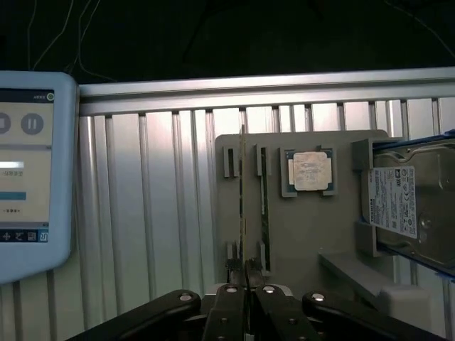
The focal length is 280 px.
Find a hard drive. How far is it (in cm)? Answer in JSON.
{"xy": [408, 190], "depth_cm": 24.2}
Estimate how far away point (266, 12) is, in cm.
117.5
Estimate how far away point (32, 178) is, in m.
0.29
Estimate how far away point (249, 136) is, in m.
0.33
